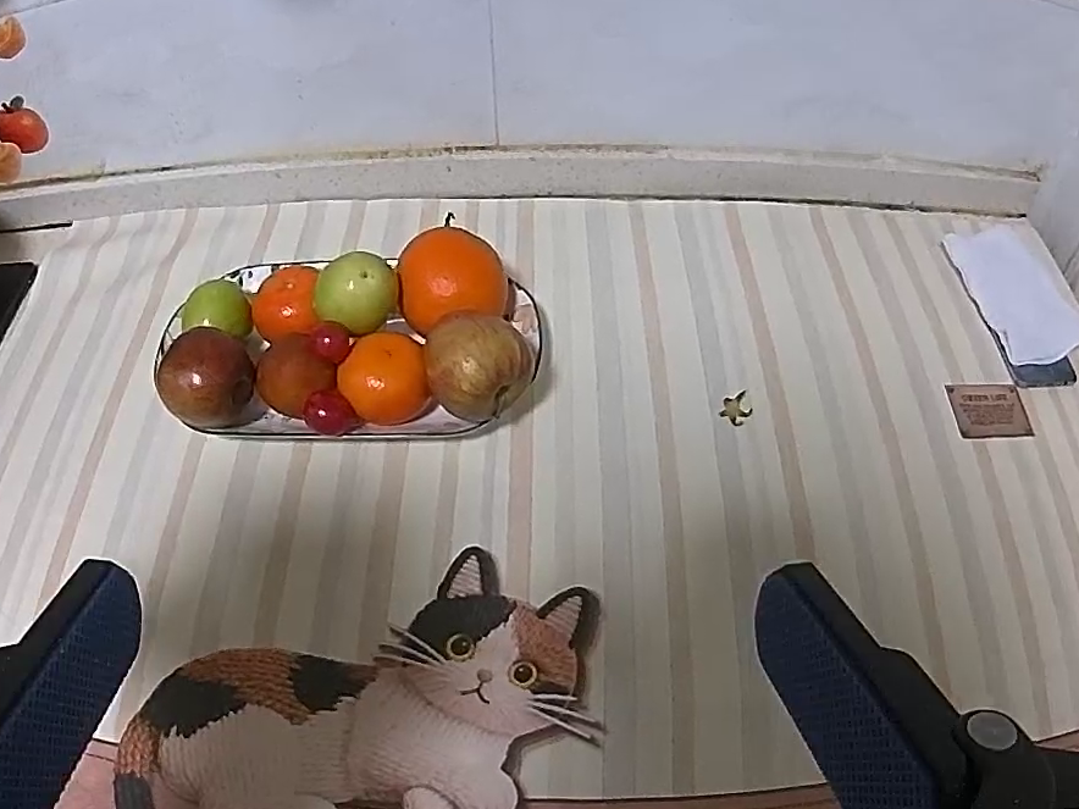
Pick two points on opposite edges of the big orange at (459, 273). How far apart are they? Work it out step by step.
Real size: about 7.1 cm
Edges: (399, 288), (503, 264)
Size in pixels = sqrt((503 - 399)^2 + (288 - 264)^2) = 107 px
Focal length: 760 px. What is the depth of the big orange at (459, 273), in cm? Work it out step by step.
Distance = focal length * real size / size in pixels = 760 * 7.1 / 107 = 50.4 cm
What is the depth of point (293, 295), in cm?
51.9
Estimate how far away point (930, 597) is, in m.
0.389
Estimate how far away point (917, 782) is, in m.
0.062
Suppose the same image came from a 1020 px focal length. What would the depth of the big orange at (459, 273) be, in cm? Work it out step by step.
Distance = focal length * real size / size in pixels = 1020 * 7.1 / 107 = 67.7 cm
